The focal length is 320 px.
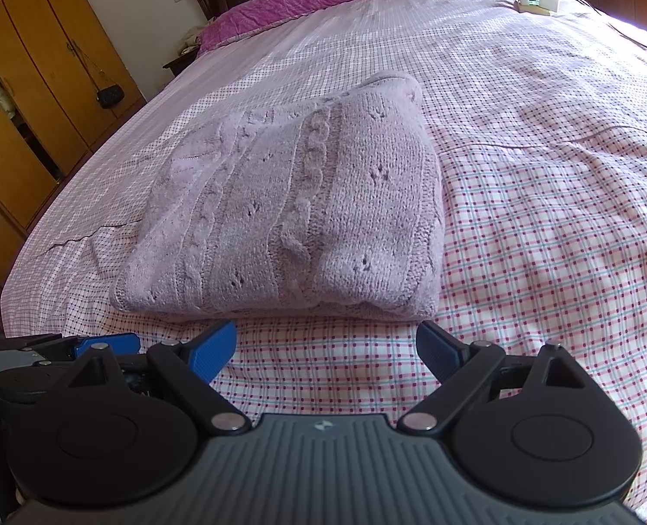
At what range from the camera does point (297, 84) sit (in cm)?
43.8

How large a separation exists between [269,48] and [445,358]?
1035 millimetres

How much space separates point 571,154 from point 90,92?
274.7 cm

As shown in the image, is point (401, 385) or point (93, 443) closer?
point (93, 443)

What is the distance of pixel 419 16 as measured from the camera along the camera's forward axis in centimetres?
59.1

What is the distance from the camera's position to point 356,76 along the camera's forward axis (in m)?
0.390

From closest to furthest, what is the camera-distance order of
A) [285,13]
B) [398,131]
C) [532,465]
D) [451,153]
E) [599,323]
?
[532,465], [599,323], [398,131], [451,153], [285,13]

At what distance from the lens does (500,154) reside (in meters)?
0.206

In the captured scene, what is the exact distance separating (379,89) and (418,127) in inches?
1.96

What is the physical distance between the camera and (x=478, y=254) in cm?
17.3

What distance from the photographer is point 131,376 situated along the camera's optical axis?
7.9cm

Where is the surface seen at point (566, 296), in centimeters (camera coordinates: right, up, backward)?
(13.0, -2.0, -13.7)

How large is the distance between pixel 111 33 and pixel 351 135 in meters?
3.000

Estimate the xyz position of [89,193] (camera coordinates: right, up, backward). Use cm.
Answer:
(-47.0, 13.3, -51.3)

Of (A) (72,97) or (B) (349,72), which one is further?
(A) (72,97)

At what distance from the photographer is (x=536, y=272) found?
15.2 cm

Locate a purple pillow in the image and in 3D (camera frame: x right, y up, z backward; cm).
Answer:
(304, 4), at (-9.3, 121.5, -116.2)

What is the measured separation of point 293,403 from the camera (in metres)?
0.170
